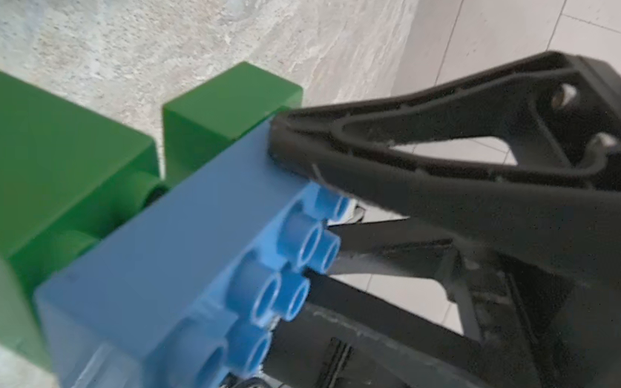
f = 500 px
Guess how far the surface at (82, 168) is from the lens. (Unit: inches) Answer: Approximately 3.4 in
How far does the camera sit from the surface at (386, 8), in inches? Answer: Approximately 17.9 in
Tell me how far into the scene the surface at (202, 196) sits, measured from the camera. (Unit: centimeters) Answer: Approximately 9.2 cm
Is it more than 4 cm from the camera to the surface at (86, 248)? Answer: Yes
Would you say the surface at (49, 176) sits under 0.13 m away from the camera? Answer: Yes
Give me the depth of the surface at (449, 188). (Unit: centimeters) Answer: Approximately 9.2 cm
